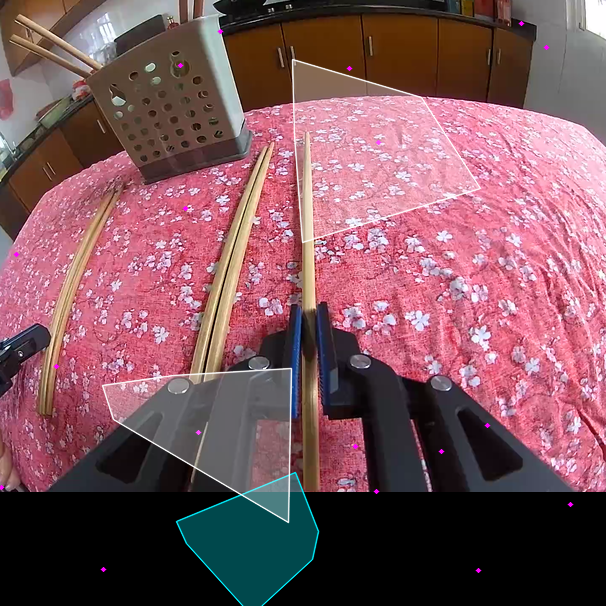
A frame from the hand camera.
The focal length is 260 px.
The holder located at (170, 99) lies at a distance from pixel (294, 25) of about 111.8cm.
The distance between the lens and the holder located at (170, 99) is 17.9cm.
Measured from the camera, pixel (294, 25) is 87.0cm away.
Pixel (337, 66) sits 104.9cm from the camera.
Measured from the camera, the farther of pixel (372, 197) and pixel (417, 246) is pixel (372, 197).
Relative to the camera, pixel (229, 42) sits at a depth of 91.0cm.
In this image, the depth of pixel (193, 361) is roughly 12.0cm.
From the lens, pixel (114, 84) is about 15.1cm away.
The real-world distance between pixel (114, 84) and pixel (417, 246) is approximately 27.4cm.
